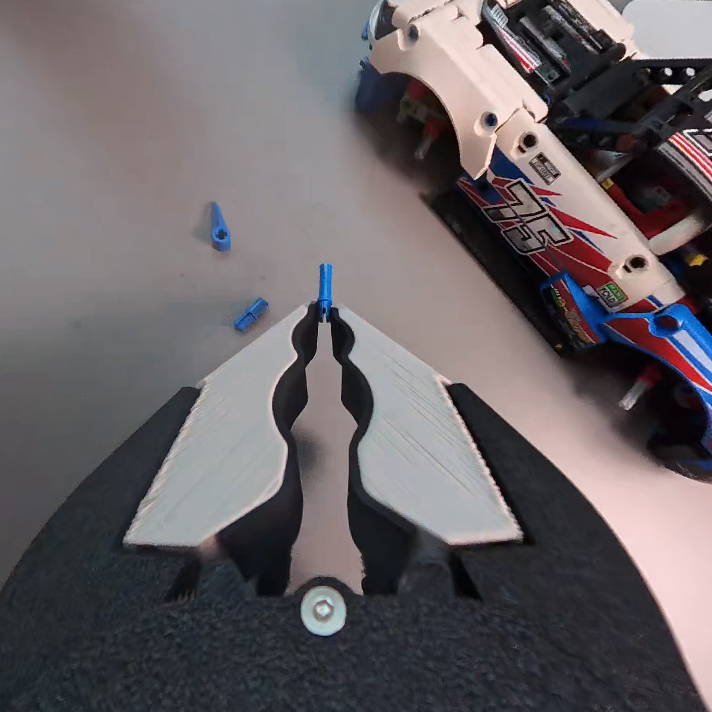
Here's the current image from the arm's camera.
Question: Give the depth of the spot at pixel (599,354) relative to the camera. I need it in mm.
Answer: 209

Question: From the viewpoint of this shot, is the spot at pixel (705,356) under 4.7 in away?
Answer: no

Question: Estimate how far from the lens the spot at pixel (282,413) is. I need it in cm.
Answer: 9.2

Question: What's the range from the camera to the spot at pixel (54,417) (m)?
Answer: 0.137

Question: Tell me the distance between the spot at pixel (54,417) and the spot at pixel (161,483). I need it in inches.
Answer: 3.9

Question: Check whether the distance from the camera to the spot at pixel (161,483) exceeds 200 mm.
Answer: no

